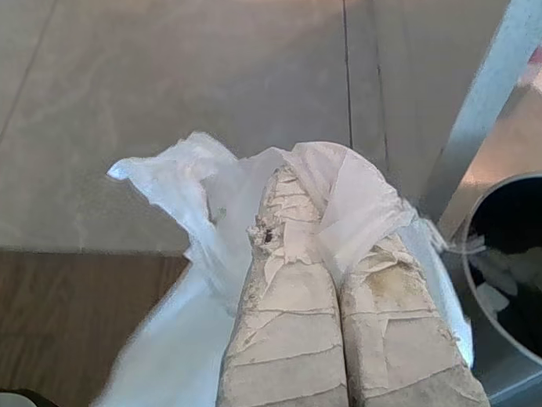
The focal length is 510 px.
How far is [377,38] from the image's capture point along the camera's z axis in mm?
1021

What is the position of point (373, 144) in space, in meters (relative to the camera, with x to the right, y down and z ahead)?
(0.181, -0.102, 0.886)

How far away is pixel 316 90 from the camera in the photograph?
95.1 cm

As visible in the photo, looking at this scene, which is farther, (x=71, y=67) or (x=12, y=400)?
(x=71, y=67)

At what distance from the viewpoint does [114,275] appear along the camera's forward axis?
0.764 meters

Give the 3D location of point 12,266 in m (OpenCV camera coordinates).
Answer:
(-0.392, 0.096, 0.774)

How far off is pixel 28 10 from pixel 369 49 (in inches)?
28.33

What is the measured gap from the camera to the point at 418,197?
65.0 cm

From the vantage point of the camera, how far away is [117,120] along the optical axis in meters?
0.918

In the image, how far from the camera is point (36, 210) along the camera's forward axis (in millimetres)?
823

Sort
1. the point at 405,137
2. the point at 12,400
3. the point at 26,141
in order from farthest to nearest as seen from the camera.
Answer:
1. the point at 26,141
2. the point at 405,137
3. the point at 12,400

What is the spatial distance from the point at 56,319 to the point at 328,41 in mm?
711

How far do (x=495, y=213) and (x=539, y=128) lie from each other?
1.672ft

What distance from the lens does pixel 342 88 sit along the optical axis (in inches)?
37.62

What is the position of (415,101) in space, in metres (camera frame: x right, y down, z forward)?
(0.196, -0.138, 0.685)

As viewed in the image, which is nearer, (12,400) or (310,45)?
(12,400)

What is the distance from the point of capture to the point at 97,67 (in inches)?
38.86

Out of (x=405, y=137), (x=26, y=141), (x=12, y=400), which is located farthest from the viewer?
(x=26, y=141)

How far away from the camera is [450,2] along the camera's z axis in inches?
21.16

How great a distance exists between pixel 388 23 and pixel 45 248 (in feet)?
2.266

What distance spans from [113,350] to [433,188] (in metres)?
0.483

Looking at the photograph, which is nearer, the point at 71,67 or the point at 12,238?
the point at 12,238

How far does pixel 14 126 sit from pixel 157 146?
0.856ft
